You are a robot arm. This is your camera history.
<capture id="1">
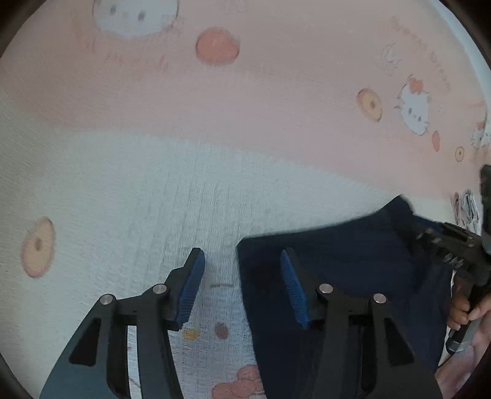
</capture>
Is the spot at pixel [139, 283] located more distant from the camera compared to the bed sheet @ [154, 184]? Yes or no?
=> No
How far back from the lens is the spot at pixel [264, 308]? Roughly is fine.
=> 12 cm
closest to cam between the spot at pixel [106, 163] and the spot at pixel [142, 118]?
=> The spot at pixel [106, 163]
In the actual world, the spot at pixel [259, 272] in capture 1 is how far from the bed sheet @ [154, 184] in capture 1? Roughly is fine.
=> 11 cm
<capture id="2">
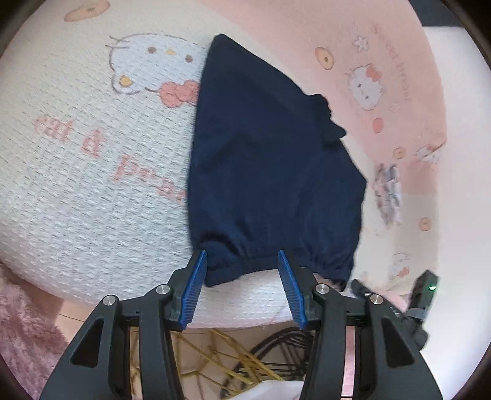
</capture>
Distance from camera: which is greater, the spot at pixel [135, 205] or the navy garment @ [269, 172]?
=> The navy garment @ [269, 172]
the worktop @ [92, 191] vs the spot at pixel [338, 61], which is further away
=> The spot at pixel [338, 61]
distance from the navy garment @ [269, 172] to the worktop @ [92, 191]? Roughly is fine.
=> 18 cm
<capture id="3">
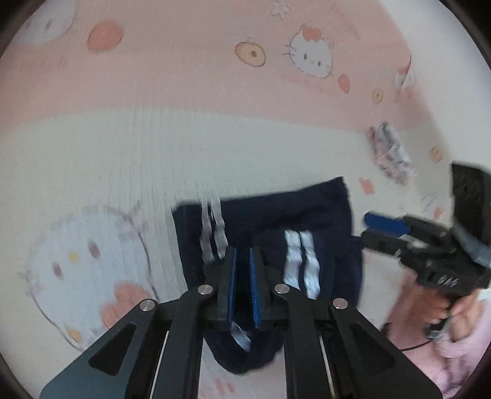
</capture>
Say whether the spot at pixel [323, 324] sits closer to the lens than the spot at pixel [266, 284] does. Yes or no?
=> Yes
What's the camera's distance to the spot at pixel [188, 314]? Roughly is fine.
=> 6 cm
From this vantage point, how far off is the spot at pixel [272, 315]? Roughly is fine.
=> 7 cm
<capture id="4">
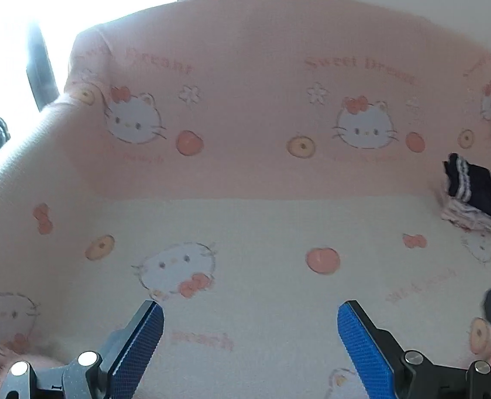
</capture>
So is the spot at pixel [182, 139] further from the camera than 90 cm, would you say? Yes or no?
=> No
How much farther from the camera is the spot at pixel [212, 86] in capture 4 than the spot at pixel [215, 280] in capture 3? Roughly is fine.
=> 48 cm
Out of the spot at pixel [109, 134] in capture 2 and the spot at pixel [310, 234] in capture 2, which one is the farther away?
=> The spot at pixel [310, 234] in capture 2
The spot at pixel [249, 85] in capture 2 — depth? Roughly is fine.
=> 21 cm
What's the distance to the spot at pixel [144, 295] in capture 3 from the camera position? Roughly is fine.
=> 12 cm
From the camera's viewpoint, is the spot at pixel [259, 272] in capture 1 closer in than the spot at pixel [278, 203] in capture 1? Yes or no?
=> Yes
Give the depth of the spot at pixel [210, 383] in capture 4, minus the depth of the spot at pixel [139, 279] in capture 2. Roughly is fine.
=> 15 cm
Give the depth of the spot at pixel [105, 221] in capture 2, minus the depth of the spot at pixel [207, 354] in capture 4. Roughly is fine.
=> -19 cm
